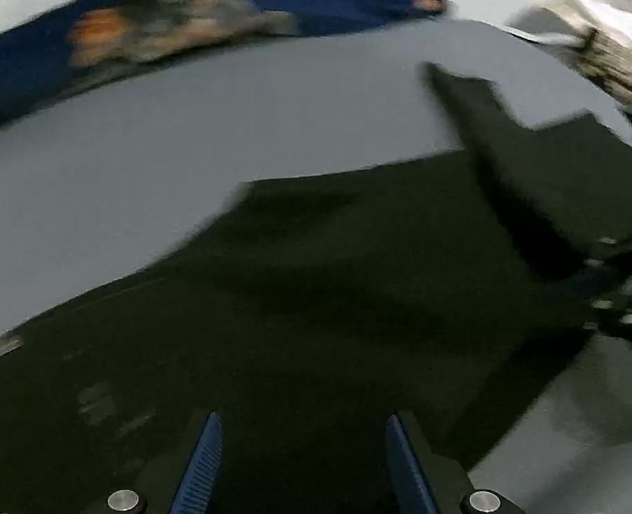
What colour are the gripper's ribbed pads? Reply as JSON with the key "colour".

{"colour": "blue"}

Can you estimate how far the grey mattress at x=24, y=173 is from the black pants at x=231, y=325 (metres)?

0.285 m

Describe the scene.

A large piece of very dark cloth, possibly a garment, lies spread over a smooth grey surface. Two gripper fingers with blue ribbed pads reach in from the bottom edge, and patterned material is partly visible along the top.

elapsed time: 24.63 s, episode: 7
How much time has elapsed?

The elapsed time is 24.63 s.

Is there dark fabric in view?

Yes, there is.

